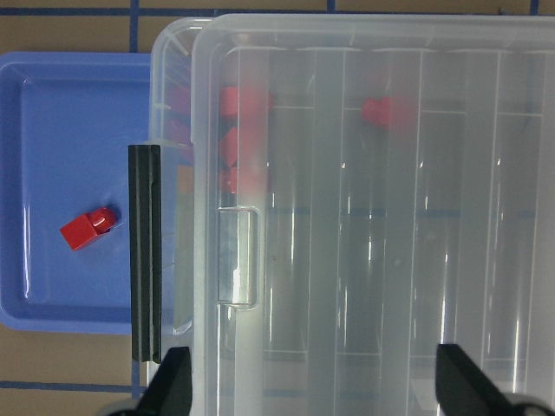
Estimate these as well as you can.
Prompt: I'd like the distance from the camera to the spot at pixel (79, 403). Round it.
Response: 51 centimeters.

Prompt: I'd like to know the distance between the spot at pixel (80, 67) and the spot at pixel (79, 403). Round it.
Response: 42 centimeters.

Prompt: What's the z-distance of the spot at pixel (56, 15) from the camera? Round it.
Response: 48 centimeters.

Prompt: Please compute the straight-line distance between the spot at pixel (82, 178) and the spot at pixel (105, 105). Round it.
Response: 9 centimeters.

Prompt: what depth is the spot at pixel (57, 282) at
Round it.
Response: 50 centimeters.

Prompt: Can you tell me which is farther away, the spot at pixel (82, 178) or the spot at pixel (149, 189)?
Response: The spot at pixel (82, 178).

Prompt: distance the spot at pixel (57, 282) and the spot at pixel (56, 15)
Round it.
Response: 33 centimeters.

Prompt: How far from the camera would you say the spot at pixel (105, 105) is? Round it.
Response: 48 centimeters.

